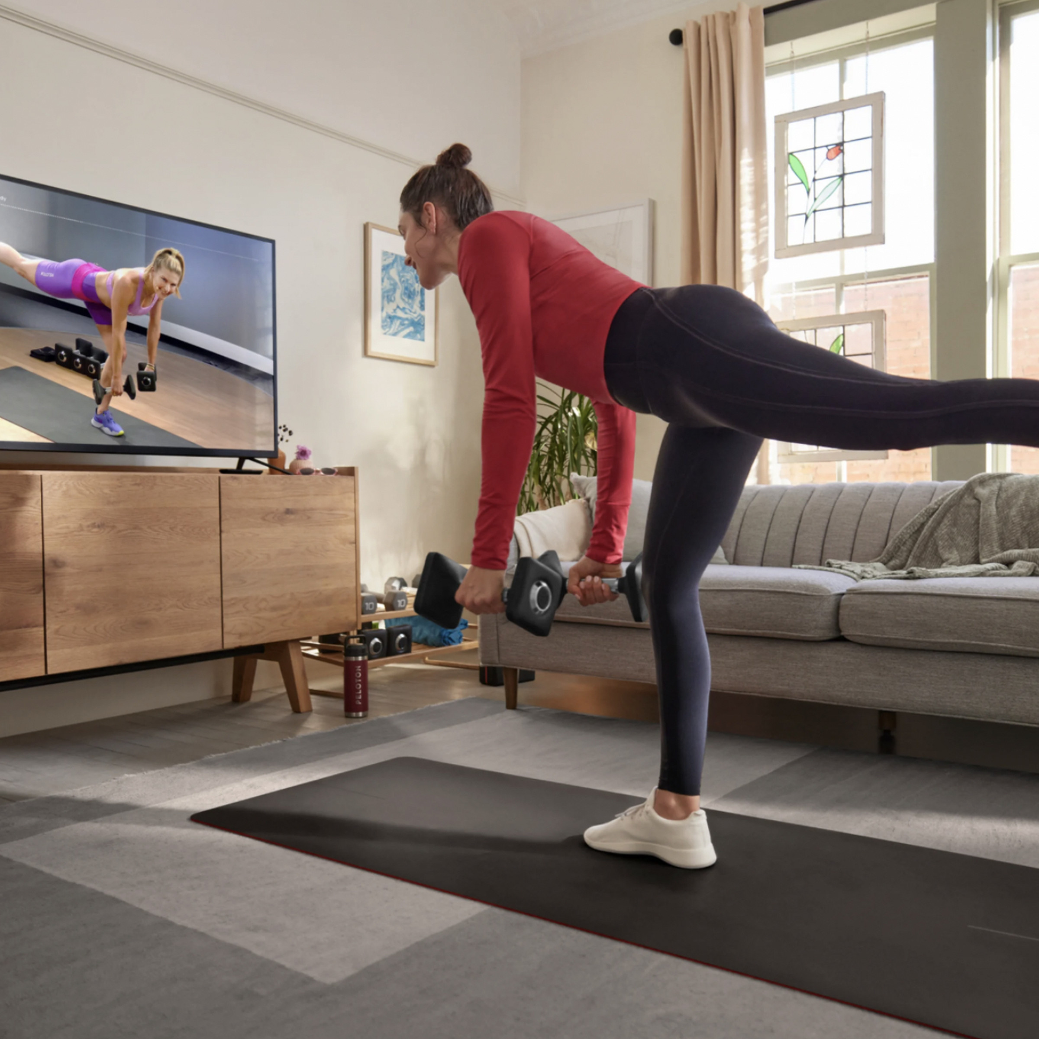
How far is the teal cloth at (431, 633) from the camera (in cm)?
419.5
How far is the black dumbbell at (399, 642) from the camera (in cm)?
379.9
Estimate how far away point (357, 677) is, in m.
3.22
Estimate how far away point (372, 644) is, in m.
3.66
